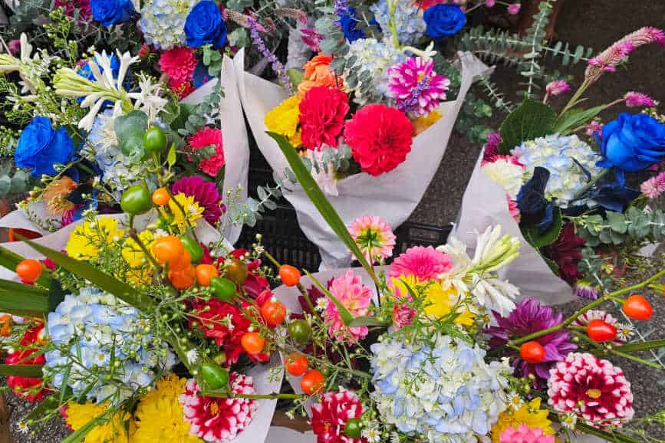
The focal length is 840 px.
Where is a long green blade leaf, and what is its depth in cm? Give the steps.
Position in the image: (321, 200)
Opposite edges: (273, 132), (376, 281)
Size in pixels = √((376 − 273)² + (281 − 132)²) = 181 px
Real size ≈ 17.2 cm
Distance from the camera = focal length × real size ÷ size in pixels = 840 × 17.2 ÷ 181 = 79.8 cm
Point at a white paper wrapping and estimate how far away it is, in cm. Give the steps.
Position in the image: (359, 185)
Opposite edges: (272, 168), (440, 162)
Size in pixels = √((440 − 272)² + (168 − 162)²) = 168 px
Real size ≈ 21.8 cm
Distance from the camera = focal length × real size ÷ size in pixels = 840 × 21.8 ÷ 168 = 109.0 cm
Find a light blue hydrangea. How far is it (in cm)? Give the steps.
Position in the image: (439, 391)
Opposite edges: (371, 363), (498, 416)
Size in pixels = √((498 − 371)² + (416 − 363)²) = 138 px
Real size ≈ 13.6 cm
Distance from the camera = focal length × real size ÷ size in pixels = 840 × 13.6 ÷ 138 = 82.8 cm
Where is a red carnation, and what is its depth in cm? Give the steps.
Position in the image: (379, 138)
Opposite edges: (373, 103), (383, 172)
Size in pixels = √((383 − 373)² + (172 − 103)²) = 70 px
Real size ≈ 8.1 cm
Distance from the camera = focal length × real size ÷ size in pixels = 840 × 8.1 ÷ 70 = 97.2 cm
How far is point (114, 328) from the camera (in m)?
0.841
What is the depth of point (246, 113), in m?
1.082
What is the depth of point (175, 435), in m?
0.925
